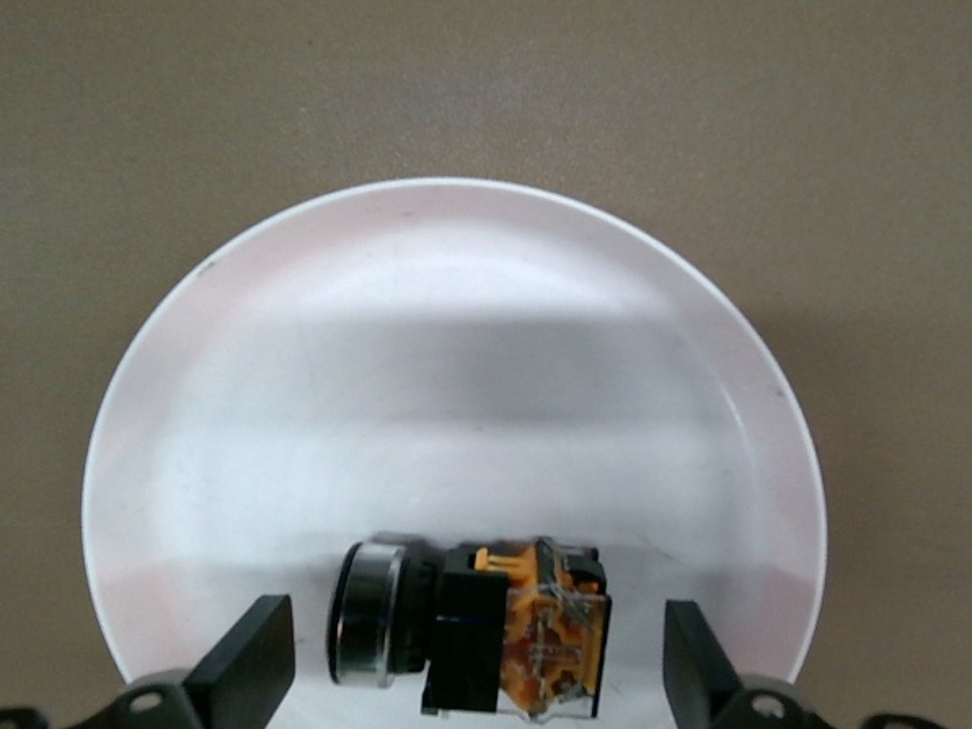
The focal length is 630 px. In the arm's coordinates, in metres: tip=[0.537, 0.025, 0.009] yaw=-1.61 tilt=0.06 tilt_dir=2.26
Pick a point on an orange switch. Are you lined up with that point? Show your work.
Orange switch: pixel (473, 630)
Where the gripper would land: (484, 615)
Error right in the picture ≈ -0.001 m
Error up in the picture ≈ 0.005 m, ignoring height (the point only appears below the landing spot because of the viewpoint)
Picture right, in the arm's axes = (cos(yaw), sin(yaw)) = (cos(-1.61), sin(-1.61)) = (-0.039, -0.999)
Picture up, in the arm's axes = (-sin(yaw), cos(yaw)) = (0.999, -0.039)
Move = error right × picture right + error up × picture up = -0.001 × (-0.039, -0.999) + 0.005 × (0.999, -0.039) = (0.005, 0.001) m
Target = tip + move = (0.537, 0.025) + (0.005, 0.001) = (0.542, 0.026) m
Length of the move = √(0.005² + 0.001²) = 0.005 m
Lined up (within 0.02 m)? 0.005 < 0.02, so yes
